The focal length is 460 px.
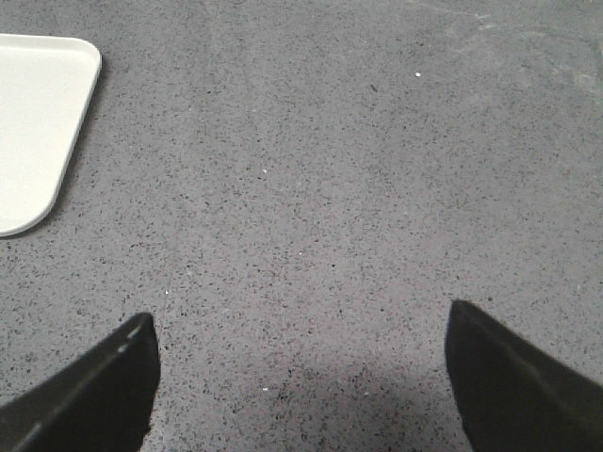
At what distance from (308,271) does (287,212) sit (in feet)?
0.180

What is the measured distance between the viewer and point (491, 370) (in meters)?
0.091

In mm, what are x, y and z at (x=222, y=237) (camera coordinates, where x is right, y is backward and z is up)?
(-58, -355, -17)

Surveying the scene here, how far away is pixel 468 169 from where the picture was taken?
41.3cm

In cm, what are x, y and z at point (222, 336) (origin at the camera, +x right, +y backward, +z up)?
(-5.1, -31.3, -8.2)

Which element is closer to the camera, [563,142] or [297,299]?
[297,299]

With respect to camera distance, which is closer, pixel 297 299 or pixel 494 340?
pixel 494 340

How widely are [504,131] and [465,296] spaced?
0.607ft

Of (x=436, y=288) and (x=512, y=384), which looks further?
(x=436, y=288)

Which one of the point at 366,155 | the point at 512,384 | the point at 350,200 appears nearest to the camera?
the point at 512,384

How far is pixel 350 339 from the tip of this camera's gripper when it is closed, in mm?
212

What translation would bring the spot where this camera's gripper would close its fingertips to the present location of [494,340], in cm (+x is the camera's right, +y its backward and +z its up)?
(3.5, 2.5, 0.7)

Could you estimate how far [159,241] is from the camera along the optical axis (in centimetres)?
34.9

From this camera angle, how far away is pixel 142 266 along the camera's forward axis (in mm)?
337

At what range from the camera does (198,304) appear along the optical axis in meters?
0.325

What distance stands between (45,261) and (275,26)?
0.333 metres

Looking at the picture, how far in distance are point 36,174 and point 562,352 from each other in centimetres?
41.5

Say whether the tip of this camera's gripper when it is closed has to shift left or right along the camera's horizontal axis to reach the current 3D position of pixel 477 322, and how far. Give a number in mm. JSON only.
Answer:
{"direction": "right", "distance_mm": 35}

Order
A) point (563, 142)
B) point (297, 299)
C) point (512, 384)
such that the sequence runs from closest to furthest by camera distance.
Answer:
point (512, 384) → point (297, 299) → point (563, 142)

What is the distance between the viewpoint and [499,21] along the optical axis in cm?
54.3

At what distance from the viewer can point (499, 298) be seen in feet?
1.130

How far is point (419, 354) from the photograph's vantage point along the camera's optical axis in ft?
1.040

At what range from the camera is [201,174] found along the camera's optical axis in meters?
0.387

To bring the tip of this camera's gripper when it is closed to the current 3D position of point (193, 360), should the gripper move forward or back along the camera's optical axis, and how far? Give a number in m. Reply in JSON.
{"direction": "forward", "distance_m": 0.187}

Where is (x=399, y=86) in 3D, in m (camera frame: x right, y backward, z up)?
(0.102, -0.468, 0.130)

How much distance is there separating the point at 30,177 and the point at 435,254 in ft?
1.064

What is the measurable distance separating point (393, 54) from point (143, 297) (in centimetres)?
35.3
